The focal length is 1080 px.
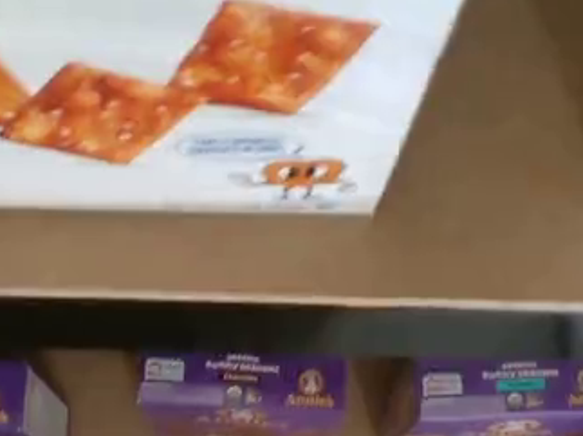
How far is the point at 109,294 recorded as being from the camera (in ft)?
0.86

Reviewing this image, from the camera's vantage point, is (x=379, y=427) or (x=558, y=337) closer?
(x=558, y=337)

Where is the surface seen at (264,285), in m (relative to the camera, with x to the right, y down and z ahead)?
(-0.007, 0.016, 0.262)

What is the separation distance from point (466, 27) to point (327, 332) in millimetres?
86

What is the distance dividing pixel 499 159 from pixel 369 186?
43 mm

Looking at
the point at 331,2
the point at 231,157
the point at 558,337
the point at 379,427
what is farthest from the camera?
the point at 379,427

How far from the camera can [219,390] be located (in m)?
0.70

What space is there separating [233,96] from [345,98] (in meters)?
0.02

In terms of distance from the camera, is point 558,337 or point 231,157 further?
point 558,337

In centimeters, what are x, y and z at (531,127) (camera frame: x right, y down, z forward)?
(6.0, -2.3, 27.8)

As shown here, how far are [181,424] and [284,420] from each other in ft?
0.28

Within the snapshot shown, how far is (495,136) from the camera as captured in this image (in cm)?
27.7

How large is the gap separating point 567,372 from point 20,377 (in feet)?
1.18

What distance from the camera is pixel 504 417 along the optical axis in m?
0.71

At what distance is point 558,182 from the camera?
27.3 cm

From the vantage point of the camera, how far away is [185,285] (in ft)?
0.86

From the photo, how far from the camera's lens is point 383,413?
88.9 cm

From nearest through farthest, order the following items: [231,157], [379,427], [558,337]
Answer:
1. [231,157]
2. [558,337]
3. [379,427]

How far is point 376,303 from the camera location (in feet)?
0.87

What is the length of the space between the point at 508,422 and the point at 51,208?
521 mm

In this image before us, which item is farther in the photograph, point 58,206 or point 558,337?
point 558,337

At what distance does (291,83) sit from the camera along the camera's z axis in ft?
0.64

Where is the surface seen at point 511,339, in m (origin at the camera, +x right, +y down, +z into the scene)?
(0.059, 0.033, 0.292)
